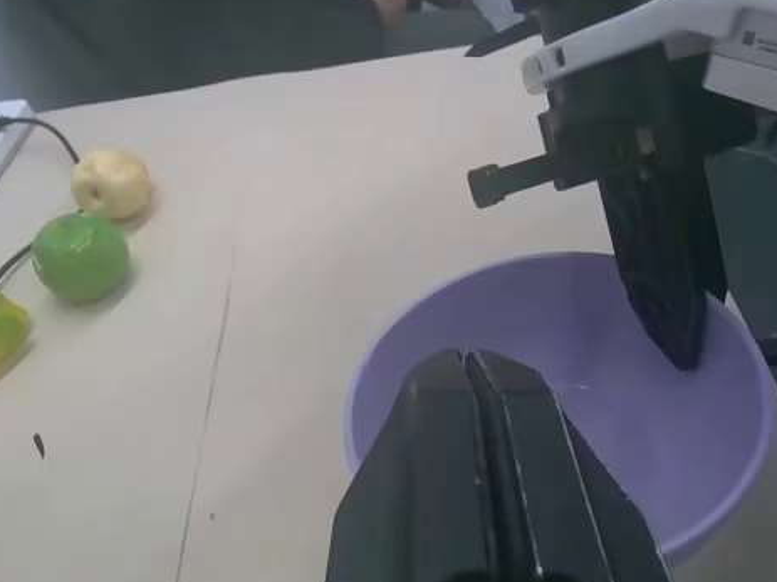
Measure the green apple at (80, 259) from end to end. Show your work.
Real span: about 6.9 cm
Endpoints: (80, 213), (80, 302)
Apparent span = 302 - 213 = 89 px
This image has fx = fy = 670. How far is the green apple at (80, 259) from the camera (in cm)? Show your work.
Distance = focal length * real span / apparent span = 670 * 6.9 / 89 = 51.9 cm
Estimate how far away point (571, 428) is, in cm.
7.1
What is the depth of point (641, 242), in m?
0.221
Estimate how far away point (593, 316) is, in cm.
25.5
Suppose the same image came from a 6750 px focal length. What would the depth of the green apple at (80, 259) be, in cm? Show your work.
Distance = focal length * real span / apparent span = 6750 * 6.9 / 89 = 523.3 cm
